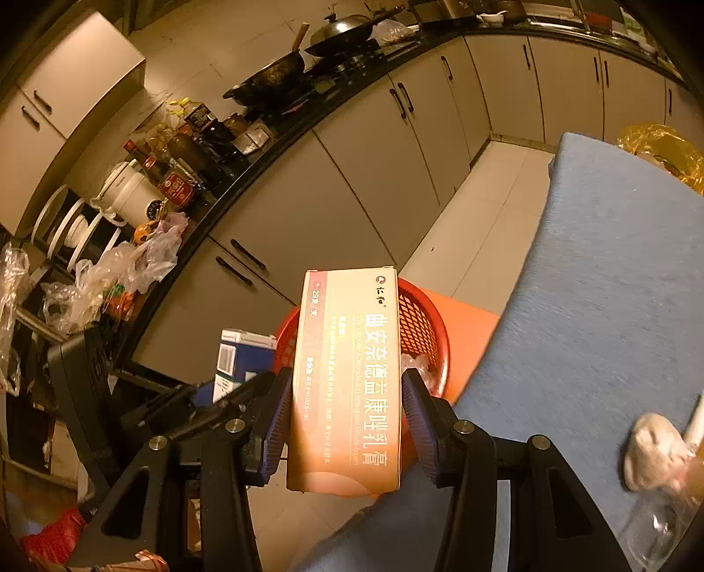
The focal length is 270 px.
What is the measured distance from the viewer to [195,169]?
1.759 feet

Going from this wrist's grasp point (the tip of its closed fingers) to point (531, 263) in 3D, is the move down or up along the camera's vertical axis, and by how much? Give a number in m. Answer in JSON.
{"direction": "up", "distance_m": 0.076}

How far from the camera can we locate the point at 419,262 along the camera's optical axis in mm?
1161

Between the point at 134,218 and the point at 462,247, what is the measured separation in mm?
1248

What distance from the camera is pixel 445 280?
1061 mm

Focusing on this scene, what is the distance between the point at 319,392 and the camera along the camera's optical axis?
105 mm

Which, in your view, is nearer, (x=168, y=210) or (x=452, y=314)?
(x=452, y=314)

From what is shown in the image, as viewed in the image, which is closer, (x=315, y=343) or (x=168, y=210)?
(x=315, y=343)

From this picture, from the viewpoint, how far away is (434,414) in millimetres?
82

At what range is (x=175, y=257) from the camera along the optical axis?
50.6 centimetres

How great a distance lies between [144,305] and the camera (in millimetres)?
502

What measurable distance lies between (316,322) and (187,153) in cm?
65.0

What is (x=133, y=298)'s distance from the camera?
0.55m

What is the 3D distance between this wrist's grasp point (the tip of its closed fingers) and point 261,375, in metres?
0.09

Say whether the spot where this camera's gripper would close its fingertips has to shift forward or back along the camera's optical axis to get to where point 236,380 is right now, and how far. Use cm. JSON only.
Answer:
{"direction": "forward", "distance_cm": 4.8}

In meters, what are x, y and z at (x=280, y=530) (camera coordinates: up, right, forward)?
(-0.991, -0.285, 0.838)

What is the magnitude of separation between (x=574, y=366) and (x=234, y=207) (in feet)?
2.22

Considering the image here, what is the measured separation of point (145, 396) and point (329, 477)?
0.94 m

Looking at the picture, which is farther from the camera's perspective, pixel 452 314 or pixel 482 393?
pixel 452 314

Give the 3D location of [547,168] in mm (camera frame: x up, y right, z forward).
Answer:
(733, 1096, 1025)

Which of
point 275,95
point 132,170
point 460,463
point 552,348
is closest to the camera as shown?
point 460,463

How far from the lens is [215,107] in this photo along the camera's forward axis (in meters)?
0.74

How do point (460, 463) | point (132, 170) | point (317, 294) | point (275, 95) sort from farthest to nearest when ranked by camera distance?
point (275, 95), point (132, 170), point (317, 294), point (460, 463)

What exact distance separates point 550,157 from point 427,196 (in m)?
0.89

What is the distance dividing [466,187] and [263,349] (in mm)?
1404

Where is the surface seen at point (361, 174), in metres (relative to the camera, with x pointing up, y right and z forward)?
(0.411, 0.047, 0.787)

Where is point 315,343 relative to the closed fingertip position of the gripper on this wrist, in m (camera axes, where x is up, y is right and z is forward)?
(0.019, -0.015, -0.014)
